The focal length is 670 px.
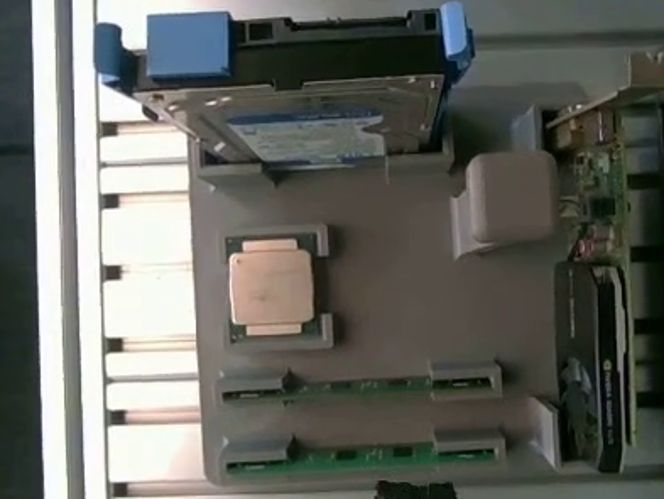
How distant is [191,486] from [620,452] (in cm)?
22.8

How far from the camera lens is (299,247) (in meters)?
0.351

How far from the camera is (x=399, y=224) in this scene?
35.7cm

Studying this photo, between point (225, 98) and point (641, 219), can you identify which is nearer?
point (225, 98)

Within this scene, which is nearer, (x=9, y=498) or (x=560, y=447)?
(x=560, y=447)

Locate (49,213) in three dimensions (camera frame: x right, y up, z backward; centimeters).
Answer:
(-15.7, 2.0, -38.3)

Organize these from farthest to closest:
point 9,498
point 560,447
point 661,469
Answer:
point 9,498 > point 661,469 > point 560,447

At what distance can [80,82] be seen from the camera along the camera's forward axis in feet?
1.265

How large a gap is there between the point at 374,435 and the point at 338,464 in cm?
2.9

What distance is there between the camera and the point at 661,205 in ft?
1.132

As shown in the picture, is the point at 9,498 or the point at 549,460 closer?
the point at 549,460

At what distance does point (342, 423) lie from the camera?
0.356 meters

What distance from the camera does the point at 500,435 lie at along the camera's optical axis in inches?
13.10

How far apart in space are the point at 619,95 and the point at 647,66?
0.015 metres

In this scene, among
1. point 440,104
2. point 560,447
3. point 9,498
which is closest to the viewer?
point 440,104

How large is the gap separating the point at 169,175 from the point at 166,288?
0.206 ft

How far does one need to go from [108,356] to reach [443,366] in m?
0.185

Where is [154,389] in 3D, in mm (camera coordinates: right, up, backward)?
(-98, -78, -375)

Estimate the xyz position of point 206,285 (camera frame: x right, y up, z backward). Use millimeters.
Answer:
(-67, -19, -367)

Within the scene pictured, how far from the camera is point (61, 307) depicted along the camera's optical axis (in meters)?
0.379

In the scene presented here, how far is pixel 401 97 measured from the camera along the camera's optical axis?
22.8 cm

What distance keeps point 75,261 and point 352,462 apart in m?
0.191

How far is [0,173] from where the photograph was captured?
129.7cm
